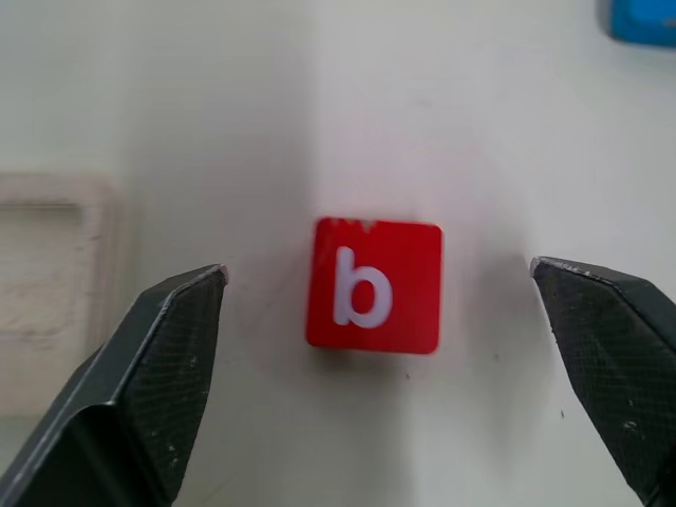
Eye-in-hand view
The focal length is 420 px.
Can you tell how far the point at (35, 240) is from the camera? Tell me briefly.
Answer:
Looking through the camera, the point at (35, 240) is about 10.0 cm away.
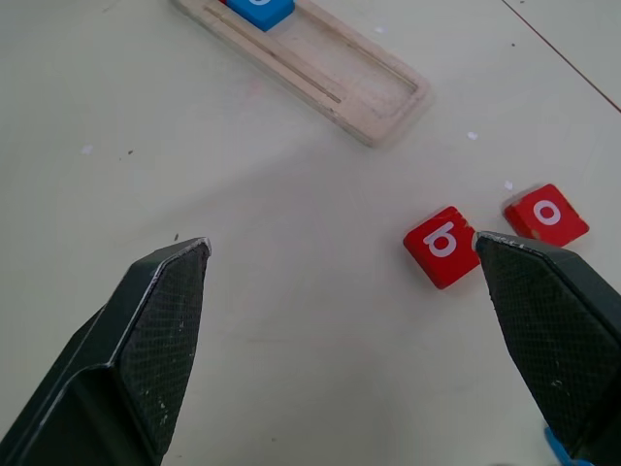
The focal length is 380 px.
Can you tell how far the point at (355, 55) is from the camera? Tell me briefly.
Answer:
Looking through the camera, the point at (355, 55) is about 23.1 cm away.
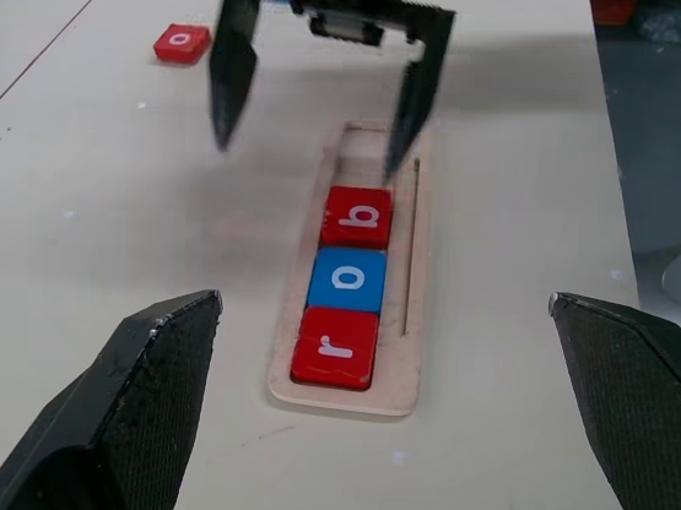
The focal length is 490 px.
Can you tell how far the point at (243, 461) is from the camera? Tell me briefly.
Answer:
Looking through the camera, the point at (243, 461) is about 17.0 cm away.
